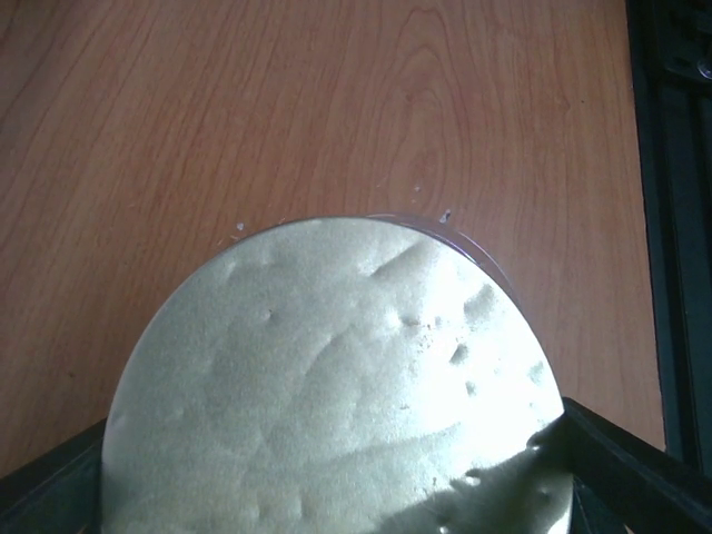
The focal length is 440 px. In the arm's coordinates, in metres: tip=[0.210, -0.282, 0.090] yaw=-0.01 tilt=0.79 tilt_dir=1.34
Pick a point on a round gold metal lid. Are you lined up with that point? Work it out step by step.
Round gold metal lid: at (339, 378)
Where the gripper would land if lowered straight down: (355, 426)
Gap right in the image ≈ -0.008 m
Gap up in the image ≈ 0.009 m
Image right, in the arm's axes = (cos(yaw), sin(yaw)) = (cos(-0.01), sin(-0.01)) = (1.000, -0.010)
Image up, in the arm's axes = (-sin(yaw), cos(yaw)) = (0.010, 1.000)
Move = gap right * image right + gap up * image up = -0.008 * (1.000, -0.010) + 0.009 * (0.010, 1.000) = (-0.008, 0.009) m
New position = tip + move = (0.210, -0.282) + (-0.008, 0.009) = (0.202, -0.273) m
Distance to move = sqrt((-0.008)^2 + 0.009^2) = 0.012 m
Lined up (within 0.02 m)? 0.012 < 0.02, so yes
